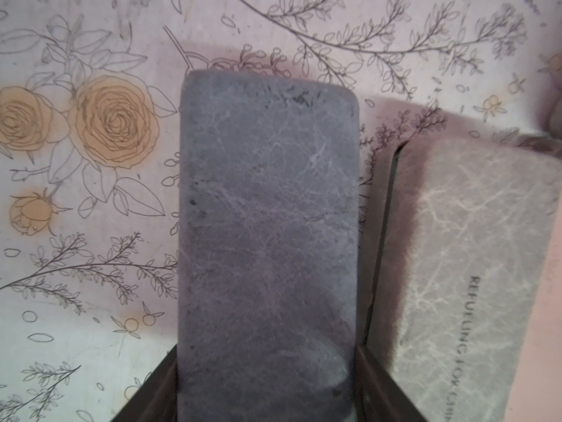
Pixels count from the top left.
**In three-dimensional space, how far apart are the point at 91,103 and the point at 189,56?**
about 4.9 cm

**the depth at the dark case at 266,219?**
about 8.2 cm

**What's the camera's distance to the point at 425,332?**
about 9.8 cm

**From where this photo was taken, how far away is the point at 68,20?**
about 10.6 cm

